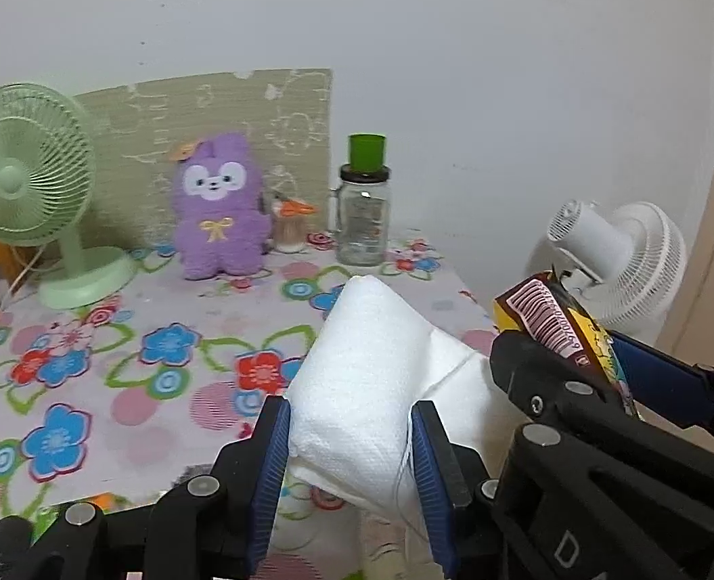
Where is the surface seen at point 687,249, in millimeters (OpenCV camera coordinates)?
(961, -125, 924)

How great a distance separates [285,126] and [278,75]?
0.281ft

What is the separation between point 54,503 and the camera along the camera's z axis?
243 mm

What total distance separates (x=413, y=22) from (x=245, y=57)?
274 millimetres

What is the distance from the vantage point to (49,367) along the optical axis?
38.1 cm

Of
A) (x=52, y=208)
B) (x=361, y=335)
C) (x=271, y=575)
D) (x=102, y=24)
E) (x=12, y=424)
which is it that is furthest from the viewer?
(x=102, y=24)

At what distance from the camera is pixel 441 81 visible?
0.630m

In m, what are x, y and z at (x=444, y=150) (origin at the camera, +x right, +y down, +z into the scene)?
(0.155, -0.246, 0.695)

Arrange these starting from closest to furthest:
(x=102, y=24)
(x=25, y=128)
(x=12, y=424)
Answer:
(x=12, y=424), (x=25, y=128), (x=102, y=24)

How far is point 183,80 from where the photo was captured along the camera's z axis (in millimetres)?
544

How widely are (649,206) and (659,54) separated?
0.401 m

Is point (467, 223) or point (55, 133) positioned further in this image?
point (467, 223)

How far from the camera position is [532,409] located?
0.306 ft

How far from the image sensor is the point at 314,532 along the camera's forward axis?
26.0 cm

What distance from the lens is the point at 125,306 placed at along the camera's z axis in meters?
0.498

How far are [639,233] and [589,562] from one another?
795 millimetres

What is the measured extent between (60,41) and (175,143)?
0.928ft

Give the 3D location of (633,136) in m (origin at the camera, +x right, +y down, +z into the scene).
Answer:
(0.626, -0.351, 0.746)

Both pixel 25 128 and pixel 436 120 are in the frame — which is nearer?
pixel 25 128

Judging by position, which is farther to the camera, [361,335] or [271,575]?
[271,575]

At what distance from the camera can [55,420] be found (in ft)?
1.038

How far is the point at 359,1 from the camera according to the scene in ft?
1.767

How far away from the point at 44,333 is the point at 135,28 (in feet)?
1.534
